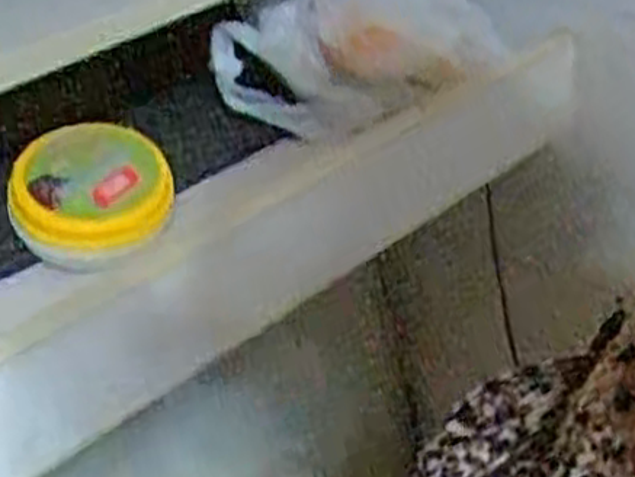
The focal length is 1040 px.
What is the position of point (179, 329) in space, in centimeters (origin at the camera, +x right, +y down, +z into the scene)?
(-6.9, 4.6, 53.3)

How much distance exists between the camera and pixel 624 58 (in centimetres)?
70.1

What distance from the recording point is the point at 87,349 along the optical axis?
0.494 metres

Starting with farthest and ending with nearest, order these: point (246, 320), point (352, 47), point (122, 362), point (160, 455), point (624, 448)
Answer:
1. point (160, 455)
2. point (352, 47)
3. point (246, 320)
4. point (122, 362)
5. point (624, 448)

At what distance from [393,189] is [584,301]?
22.5 centimetres

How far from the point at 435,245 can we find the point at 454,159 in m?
0.199

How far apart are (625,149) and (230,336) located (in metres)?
0.329

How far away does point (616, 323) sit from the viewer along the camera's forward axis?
0.321 m

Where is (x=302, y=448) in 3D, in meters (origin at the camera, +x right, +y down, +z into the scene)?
(-0.013, 0.187, 0.942)

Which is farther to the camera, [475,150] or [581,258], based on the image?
[581,258]

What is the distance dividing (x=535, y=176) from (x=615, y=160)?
0.200ft

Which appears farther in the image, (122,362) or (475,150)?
(475,150)

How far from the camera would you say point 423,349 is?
2.978 feet

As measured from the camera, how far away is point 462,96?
66.5cm

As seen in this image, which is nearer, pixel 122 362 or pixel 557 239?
pixel 122 362

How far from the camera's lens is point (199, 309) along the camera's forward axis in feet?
1.781

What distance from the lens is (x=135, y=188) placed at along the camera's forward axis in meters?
0.605

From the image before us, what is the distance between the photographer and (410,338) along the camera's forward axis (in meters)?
0.893

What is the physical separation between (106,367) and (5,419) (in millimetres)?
52

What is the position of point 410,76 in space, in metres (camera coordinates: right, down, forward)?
(0.059, -0.103, 0.656)

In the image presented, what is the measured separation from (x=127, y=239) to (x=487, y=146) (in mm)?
240

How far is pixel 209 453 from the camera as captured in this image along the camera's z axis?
882 millimetres

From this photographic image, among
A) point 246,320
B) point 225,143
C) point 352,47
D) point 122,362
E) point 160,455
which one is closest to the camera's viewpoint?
point 122,362
